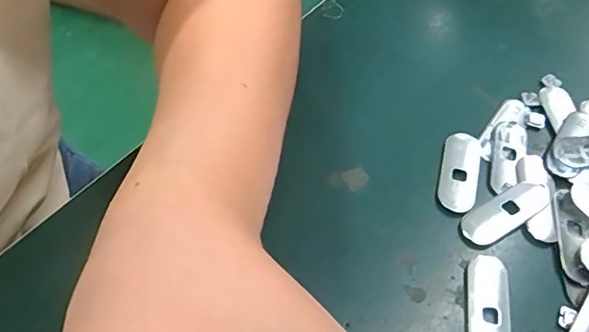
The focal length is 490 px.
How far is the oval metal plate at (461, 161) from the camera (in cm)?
26.2
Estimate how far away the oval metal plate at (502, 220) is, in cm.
25.0
